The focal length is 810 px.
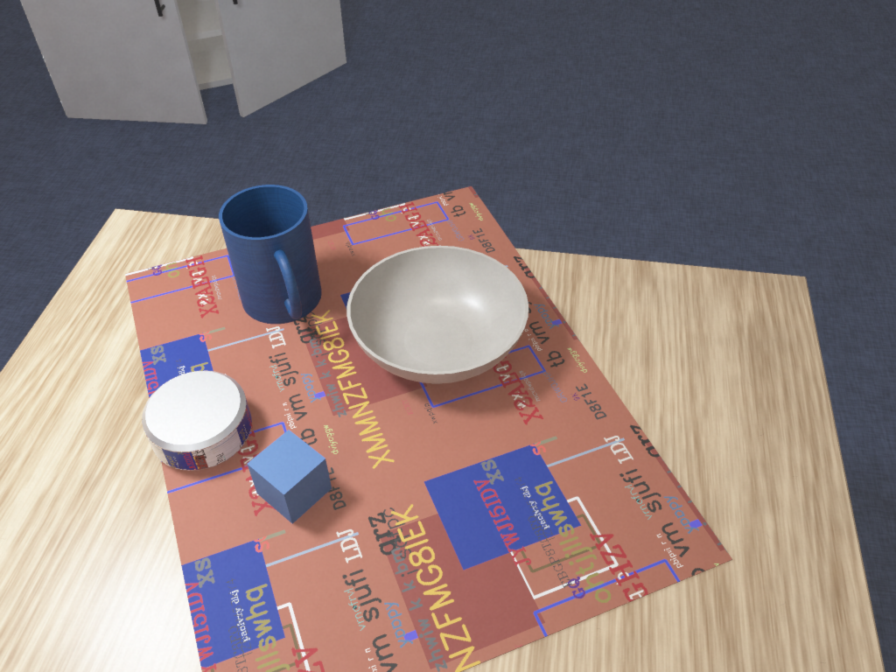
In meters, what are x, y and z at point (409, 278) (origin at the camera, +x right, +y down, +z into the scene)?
(-0.037, -0.056, 0.794)

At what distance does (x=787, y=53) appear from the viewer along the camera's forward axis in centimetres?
244.5

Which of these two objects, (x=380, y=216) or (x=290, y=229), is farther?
(x=380, y=216)

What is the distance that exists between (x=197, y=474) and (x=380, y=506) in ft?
0.510

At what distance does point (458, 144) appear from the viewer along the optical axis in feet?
7.007

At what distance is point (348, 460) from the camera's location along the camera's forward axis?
2.229ft

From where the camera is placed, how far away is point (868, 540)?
1345mm

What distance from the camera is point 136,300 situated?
2.664ft

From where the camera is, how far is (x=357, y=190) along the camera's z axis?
200.6cm

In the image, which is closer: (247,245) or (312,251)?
(247,245)

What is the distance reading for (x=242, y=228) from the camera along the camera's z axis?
0.780 m

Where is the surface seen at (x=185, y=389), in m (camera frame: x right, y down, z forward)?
(-0.222, 0.045, 0.688)

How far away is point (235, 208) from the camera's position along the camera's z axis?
0.760 metres

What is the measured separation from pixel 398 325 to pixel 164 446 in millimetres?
240

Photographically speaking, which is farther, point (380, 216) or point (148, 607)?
point (380, 216)

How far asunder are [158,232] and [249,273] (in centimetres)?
20.4

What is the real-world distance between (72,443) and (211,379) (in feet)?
0.429
